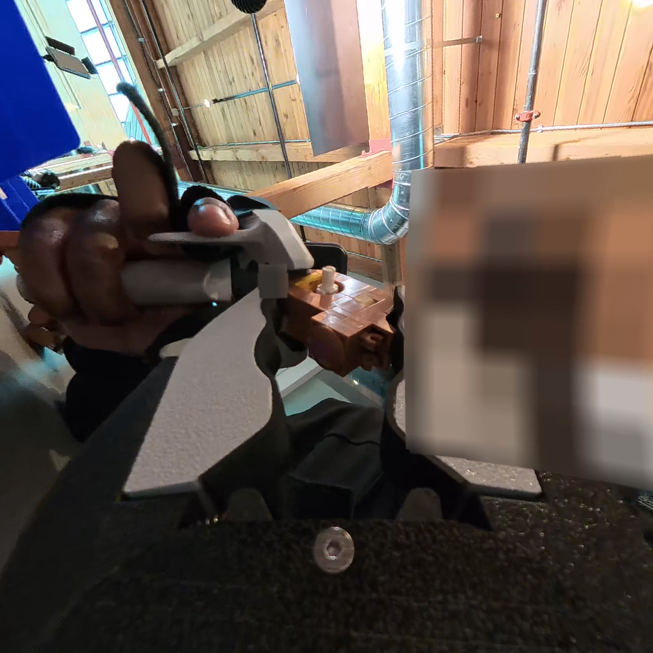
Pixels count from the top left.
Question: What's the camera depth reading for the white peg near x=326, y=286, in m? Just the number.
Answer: 0.128

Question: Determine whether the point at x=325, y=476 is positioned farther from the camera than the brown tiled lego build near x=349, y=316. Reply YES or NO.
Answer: YES

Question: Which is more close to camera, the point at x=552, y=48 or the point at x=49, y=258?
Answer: point at x=49, y=258

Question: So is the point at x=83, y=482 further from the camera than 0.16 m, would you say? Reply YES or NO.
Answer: NO

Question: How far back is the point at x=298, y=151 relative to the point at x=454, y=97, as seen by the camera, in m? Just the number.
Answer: 1.189

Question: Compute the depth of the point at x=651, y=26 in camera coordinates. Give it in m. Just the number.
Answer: 1.524

